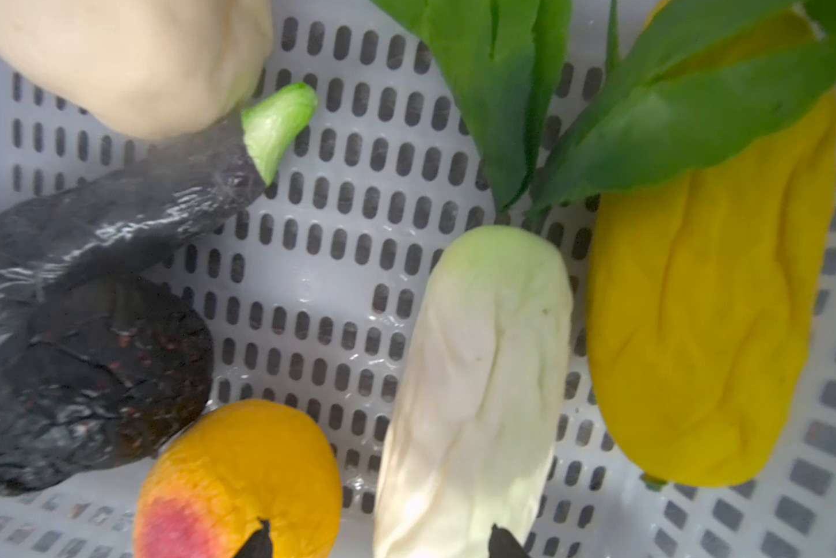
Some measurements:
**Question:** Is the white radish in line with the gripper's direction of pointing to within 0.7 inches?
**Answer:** nope

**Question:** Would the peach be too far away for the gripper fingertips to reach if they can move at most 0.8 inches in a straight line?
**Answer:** yep

